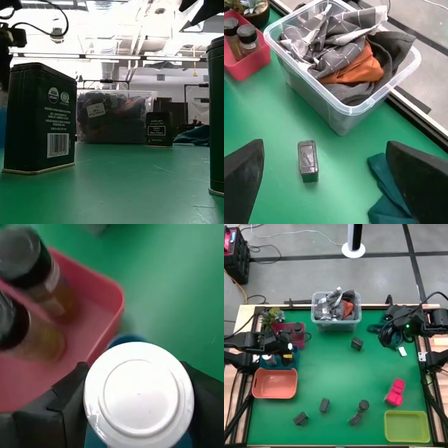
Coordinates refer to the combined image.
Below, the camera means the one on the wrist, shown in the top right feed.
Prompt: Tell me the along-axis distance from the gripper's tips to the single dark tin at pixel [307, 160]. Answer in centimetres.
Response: approx. 19.2 cm

